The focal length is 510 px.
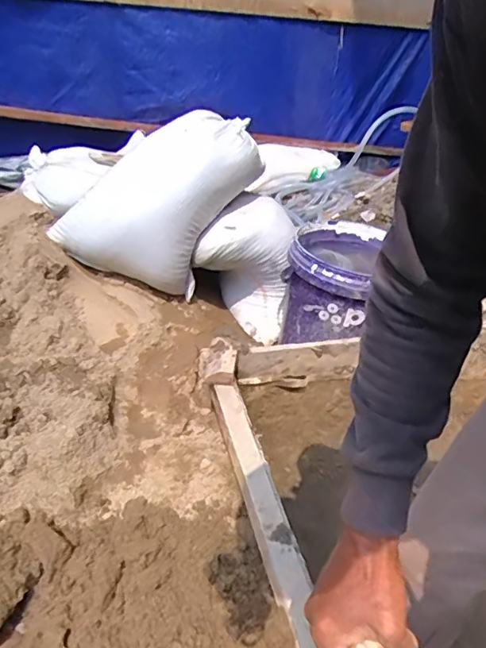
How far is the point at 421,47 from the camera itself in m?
2.339

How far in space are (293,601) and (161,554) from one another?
0.214m

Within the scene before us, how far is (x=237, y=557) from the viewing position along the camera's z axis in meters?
0.776

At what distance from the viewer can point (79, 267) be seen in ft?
4.040

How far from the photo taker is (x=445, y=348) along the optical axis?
398 millimetres

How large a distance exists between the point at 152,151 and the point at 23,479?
777 mm

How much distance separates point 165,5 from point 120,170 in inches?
47.58

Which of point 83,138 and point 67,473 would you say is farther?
point 83,138

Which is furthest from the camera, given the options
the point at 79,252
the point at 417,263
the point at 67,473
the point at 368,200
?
the point at 368,200

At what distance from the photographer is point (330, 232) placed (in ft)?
4.253

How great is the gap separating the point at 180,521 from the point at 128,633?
21.6cm

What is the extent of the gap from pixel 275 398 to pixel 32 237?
66.6 cm

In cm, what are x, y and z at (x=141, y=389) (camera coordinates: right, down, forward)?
(-22.0, 14.2, 109.9)

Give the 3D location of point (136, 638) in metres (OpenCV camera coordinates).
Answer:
(-0.135, 0.400, 0.643)

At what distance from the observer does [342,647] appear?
1.305ft

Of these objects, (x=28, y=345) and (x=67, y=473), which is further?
(x=28, y=345)

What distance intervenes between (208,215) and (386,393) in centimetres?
92.6

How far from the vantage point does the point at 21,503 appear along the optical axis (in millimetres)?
870

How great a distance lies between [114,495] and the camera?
0.916 m

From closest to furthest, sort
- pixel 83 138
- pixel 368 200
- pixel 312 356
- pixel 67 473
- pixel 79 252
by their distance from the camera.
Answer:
pixel 67 473, pixel 312 356, pixel 79 252, pixel 368 200, pixel 83 138

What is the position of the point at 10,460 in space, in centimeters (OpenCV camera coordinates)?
(-40.6, 23.9, 88.4)

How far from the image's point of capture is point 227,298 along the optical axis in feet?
4.804

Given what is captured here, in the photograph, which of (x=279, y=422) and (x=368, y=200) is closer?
(x=279, y=422)
